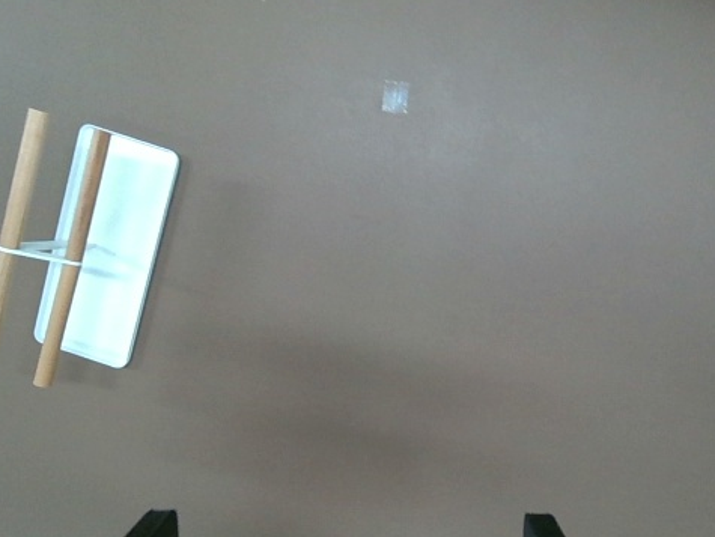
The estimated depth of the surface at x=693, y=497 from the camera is 57.8 centimeters.
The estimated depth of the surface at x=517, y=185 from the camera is 57.7 centimeters.
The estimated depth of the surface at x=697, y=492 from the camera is 57.7 centimeters.
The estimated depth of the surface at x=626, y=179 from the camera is 56.4 centimeters.
